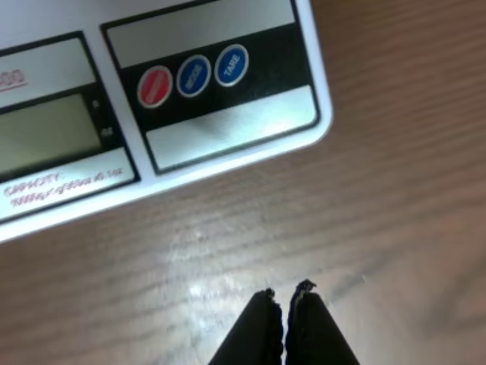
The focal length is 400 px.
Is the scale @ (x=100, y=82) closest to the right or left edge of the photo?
left
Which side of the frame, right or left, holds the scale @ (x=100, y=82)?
left
